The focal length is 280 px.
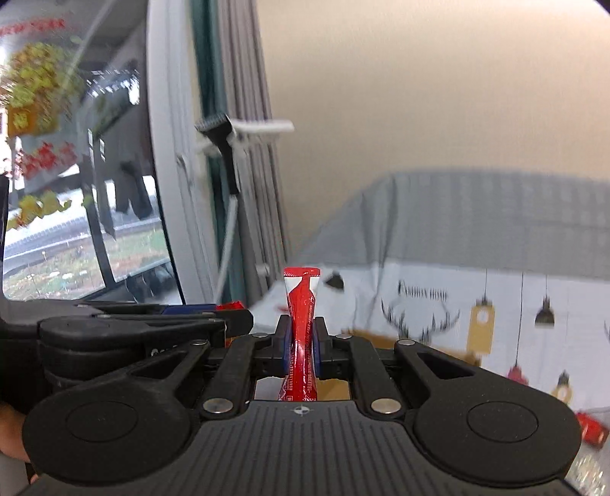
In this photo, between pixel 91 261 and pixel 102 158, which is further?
pixel 91 261

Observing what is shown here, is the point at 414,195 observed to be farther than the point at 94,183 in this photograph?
No

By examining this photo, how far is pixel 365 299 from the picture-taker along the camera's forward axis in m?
0.695

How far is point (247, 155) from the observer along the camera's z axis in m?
0.860

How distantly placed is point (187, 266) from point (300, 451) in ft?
3.848

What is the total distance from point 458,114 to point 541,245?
457mm

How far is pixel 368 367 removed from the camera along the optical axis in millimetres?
75

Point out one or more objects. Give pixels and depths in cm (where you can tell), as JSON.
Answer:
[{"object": "red stick packet", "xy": [302, 324], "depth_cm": 13.1}, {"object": "cardboard box", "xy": [381, 342]}]

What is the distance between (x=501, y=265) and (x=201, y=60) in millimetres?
1156

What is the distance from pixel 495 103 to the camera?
61.6cm

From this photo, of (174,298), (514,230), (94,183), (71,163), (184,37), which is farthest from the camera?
(174,298)

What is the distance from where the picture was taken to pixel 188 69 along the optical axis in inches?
34.95

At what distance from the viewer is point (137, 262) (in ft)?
7.280

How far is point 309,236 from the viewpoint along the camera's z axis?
118.1 cm

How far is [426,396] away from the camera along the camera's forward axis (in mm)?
62

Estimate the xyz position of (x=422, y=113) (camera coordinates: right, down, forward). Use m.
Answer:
(0.373, -0.455, 0.761)

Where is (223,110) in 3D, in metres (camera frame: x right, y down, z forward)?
(-0.291, -0.525, 0.887)

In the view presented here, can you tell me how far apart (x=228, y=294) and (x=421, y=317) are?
2.363 ft
